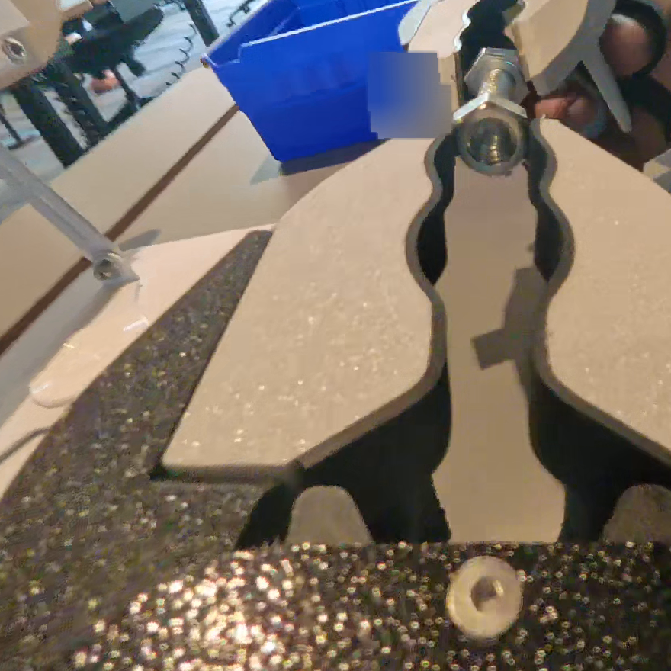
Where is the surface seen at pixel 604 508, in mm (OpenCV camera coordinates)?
(32, 20, 74)

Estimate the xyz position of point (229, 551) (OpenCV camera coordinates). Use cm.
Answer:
(-0.8, 1.8, 6.6)

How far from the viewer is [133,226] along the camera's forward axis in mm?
533

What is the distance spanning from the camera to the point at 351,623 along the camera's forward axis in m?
0.055

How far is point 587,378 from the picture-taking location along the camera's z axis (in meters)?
0.069

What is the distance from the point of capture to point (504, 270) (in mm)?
312

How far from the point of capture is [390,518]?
0.242m

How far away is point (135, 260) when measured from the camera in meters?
0.484

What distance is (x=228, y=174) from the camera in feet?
1.782

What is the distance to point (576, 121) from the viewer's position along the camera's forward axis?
21.7cm

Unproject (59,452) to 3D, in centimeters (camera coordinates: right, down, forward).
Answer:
(-2.6, 1.0, 7.7)

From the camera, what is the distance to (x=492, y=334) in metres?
0.285
